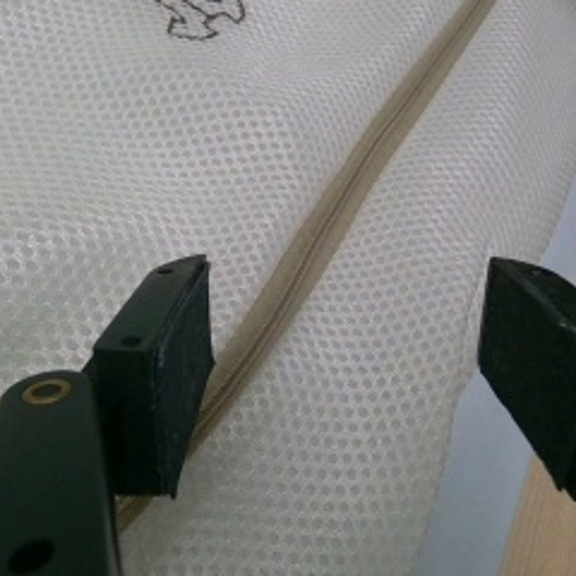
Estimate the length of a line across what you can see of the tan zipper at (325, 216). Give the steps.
Actual size ~ 1.3 cm
Endpoints: (314, 209), (347, 230)
Apparent size = sqrt((347 - 314)**2 + (230 - 209)**2) = 39 px
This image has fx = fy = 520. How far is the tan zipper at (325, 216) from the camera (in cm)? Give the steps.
Depth = focal length * actual size / apparent size = 520 * 1.3 / 39 = 17.3 cm
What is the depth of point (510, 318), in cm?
9.6
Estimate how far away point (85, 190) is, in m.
0.155
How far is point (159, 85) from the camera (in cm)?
17.8
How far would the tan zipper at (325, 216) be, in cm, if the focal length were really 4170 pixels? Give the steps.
Depth = focal length * actual size / apparent size = 4170 * 1.3 / 39 = 139.0 cm
